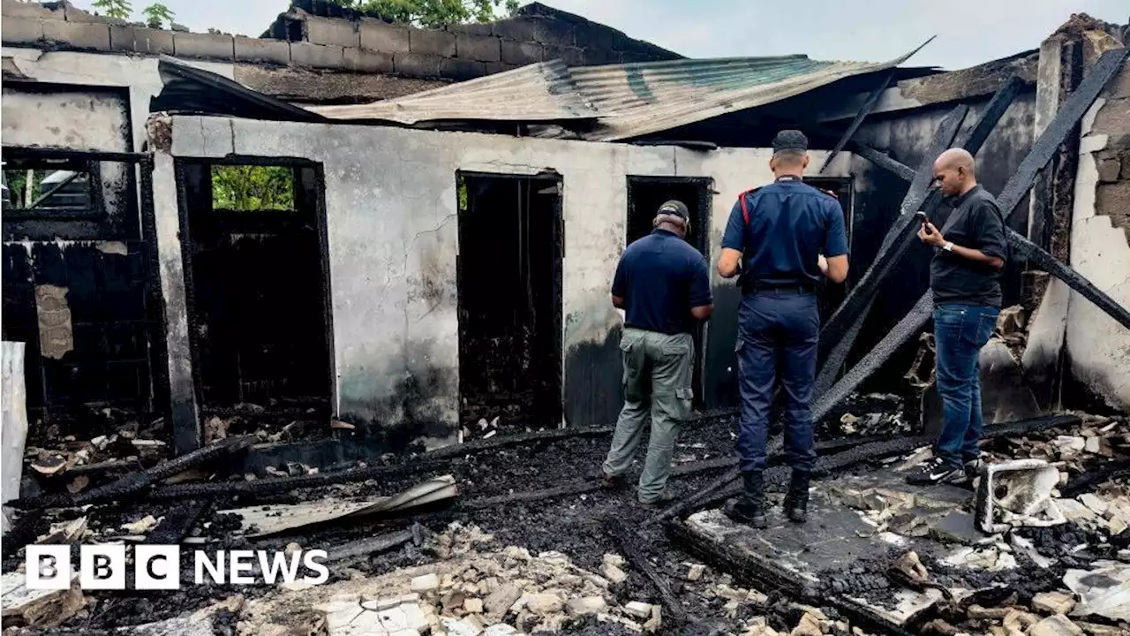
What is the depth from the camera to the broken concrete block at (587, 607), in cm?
325.0
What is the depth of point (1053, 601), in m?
3.037
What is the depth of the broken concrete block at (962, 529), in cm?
376.0
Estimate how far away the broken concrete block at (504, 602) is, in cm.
326.4
